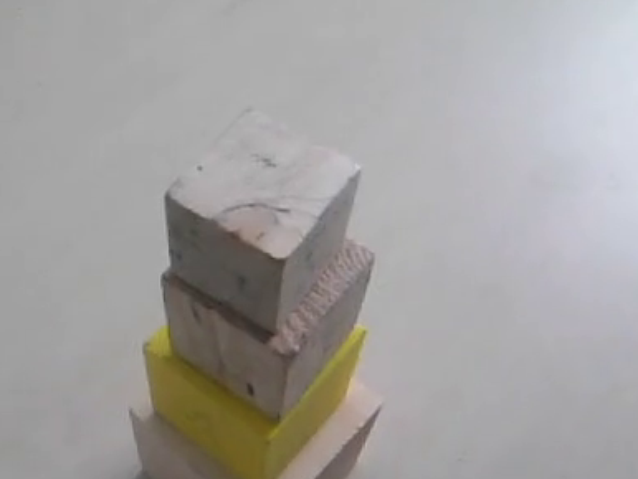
> I'm curious how wide the wood cube near (260,212) is.
0.050 meters
> Ranking the yellow cube near (248,443) and the wood cube near (260,212) by distance from the camera, which comes out farther?
The yellow cube
